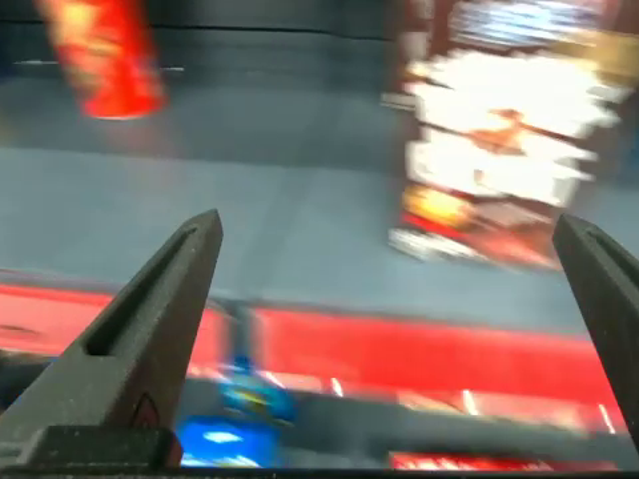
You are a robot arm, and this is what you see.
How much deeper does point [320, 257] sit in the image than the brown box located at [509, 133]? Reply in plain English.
I'd say 6.6 centimeters.

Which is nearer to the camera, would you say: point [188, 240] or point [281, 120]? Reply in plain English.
It looks like point [188, 240] is nearer.

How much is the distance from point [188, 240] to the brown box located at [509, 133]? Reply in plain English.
roughly 15.6 centimeters

